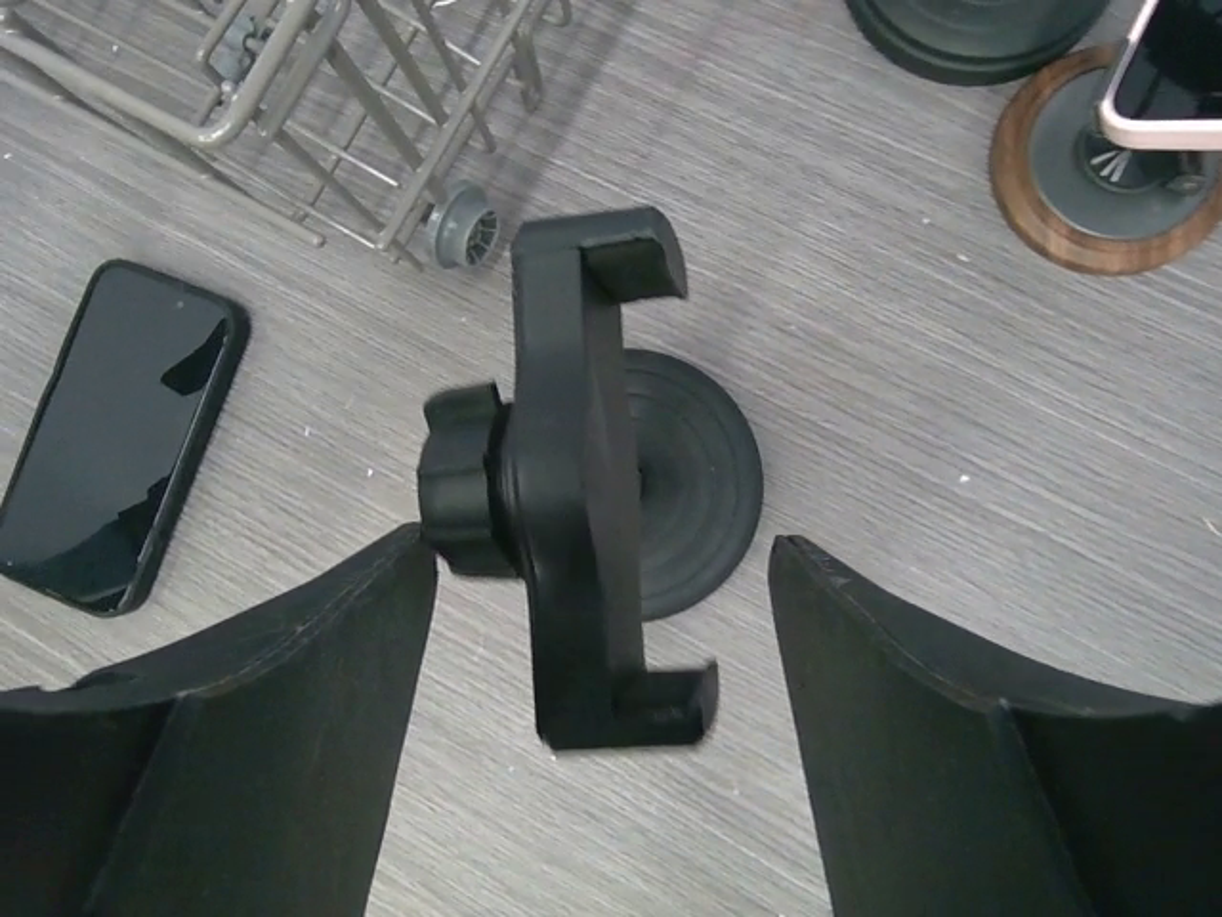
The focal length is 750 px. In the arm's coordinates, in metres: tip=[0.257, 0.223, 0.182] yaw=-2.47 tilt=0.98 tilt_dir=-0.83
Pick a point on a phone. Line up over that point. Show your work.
Phone: pixel (155, 344)
Where the gripper would land: (600, 547)
Gap right in the image ~ -0.217 m
Gap up in the image ~ 0.086 m
Image right, in the arm's axes = (cos(yaw), sin(yaw)) = (cos(-2.47), sin(-2.47)) = (-0.783, -0.622)
Image up, in the arm's axes = (-sin(yaw), cos(yaw)) = (0.622, -0.783)
Move = gap right * image right + gap up * image up = -0.217 * (-0.783, -0.622) + 0.086 * (0.622, -0.783) = (0.223, 0.068) m
Target = tip + move = (0.257, 0.223) + (0.223, 0.068) = (0.480, 0.291) m
Distance to move = sqrt(0.223**2 + 0.068**2) = 0.233 m
Lined up before moving (within 0.02 m)? 0.233 >= 0.02, so no
